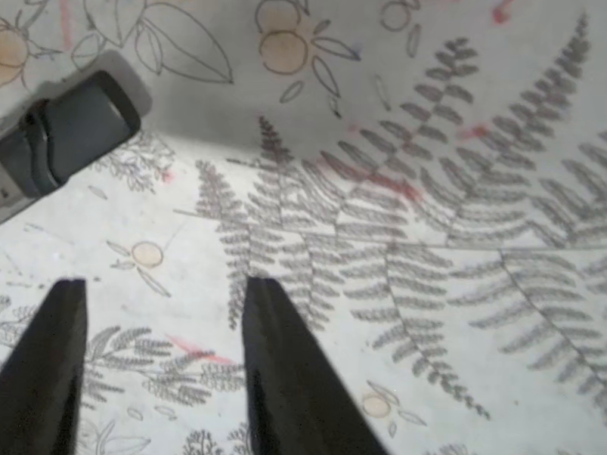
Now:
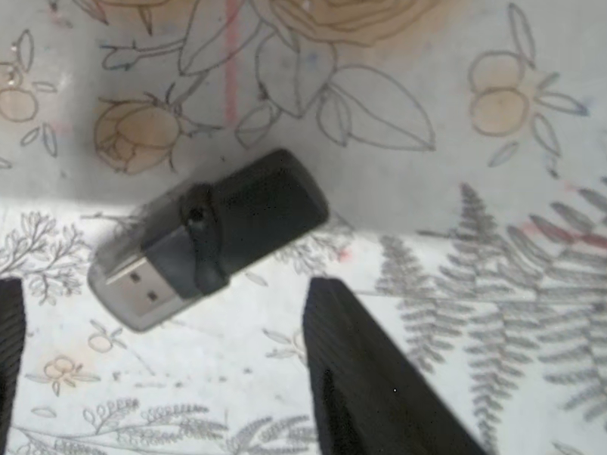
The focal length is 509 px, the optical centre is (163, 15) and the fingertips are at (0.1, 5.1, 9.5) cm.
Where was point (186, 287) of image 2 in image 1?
[28, 187]
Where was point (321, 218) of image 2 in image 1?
[134, 134]
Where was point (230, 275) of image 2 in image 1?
[65, 180]
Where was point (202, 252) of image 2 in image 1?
[36, 154]
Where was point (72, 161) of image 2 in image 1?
out of view
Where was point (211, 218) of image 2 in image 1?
[41, 125]
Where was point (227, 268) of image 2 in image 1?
[60, 172]
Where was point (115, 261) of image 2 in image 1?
out of view
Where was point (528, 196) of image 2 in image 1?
[317, 133]
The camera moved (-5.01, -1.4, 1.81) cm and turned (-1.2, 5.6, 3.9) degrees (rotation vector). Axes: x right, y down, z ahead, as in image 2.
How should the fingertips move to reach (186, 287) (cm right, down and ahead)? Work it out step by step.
Match in image 1: (28, 187)
Lens distortion: small
Without the rotation = (28, 187) rotated by (1.2, -5.6, -3.9) degrees = (-13, 191)
Disparity in x = -13 - 186 = -199 px
Pixels from centre = -13 - 163 = -176 px
Depth = (focal length * move right - pixels from centre * move ahead) / disparity = (509 * (-5.01) - (-176) * 1.81) / (-199) = (-2550.09 - (-318.56)) / (-199) = -2231.53 / (-199) = 11.2 cm
Right of the camera: about 0.5 cm
Down from the camera: about 5.6 cm
From the fingertips = (right, down, depth) - fingertips = (0.5, 5.6, 11.2) - (0.1, 5.1, 9.5) = (0.4, 0.5, 1.7) cm
Would the fingertips close on that exact spot? maybe
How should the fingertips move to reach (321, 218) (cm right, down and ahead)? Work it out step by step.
Match in image 1: (134, 134)
Lens distortion: small
Without the rotation = (134, 134) rotated by (1.2, -5.6, -3.9) degrees = (92, 127)
Disparity in x = 92 - 321 = -229 px
Pixels from centre = 92 - 163 = -71 px
Depth = (focal length * move right - pixels from centre * move ahead) / disparity = (509 * (-5.01) - (-71) * 1.81) / (-229) = (-2550.09 - (-128.51)) / (-229) = -2421.58 / (-229) = 10.6 cm
Right of the camera: about 3.3 cm
Down from the camera: about 3.9 cm
From the fingertips = (right, down, depth) - fingertips = (3.3, 3.9, 10.6) - (0.1, 5.1, 9.5) = (3.2, -1.2, 1.1) cm
Would the fingertips close on that exact spot? maybe
